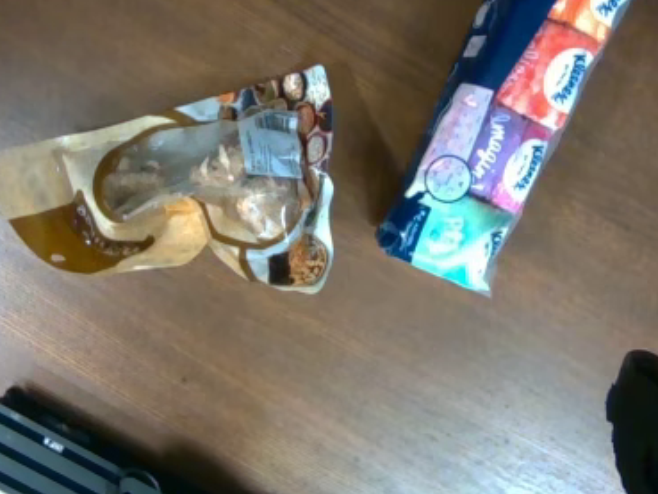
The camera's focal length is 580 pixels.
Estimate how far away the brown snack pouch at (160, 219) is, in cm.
34.1
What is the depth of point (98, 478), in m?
0.394
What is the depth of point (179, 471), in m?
0.423
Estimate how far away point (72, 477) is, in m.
0.390
